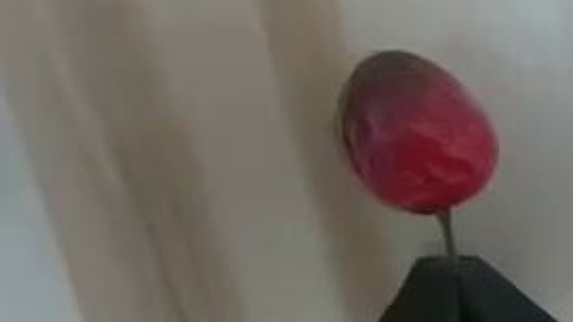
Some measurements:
(1) i wonder if the red cherry is wider than 2.3 in
True or false?
Solution: false
(2) What's the depth of the red cherry in this frame? Answer in a sentence.
Solution: Judging by eye, the red cherry is 3.5 in from the camera.
